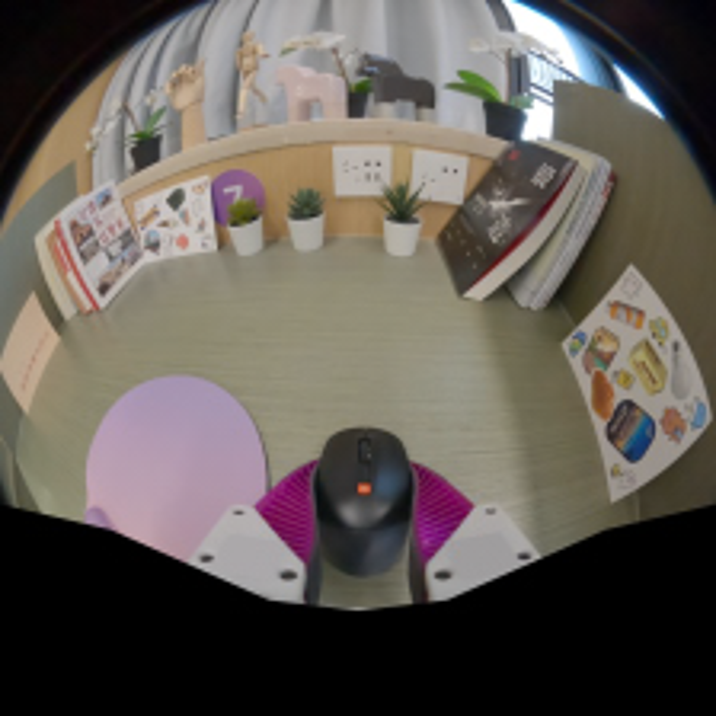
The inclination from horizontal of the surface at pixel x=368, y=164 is 87 degrees.
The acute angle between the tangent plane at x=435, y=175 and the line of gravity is 3 degrees.
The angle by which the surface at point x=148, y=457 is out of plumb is 89 degrees.
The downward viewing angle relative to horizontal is 49 degrees.
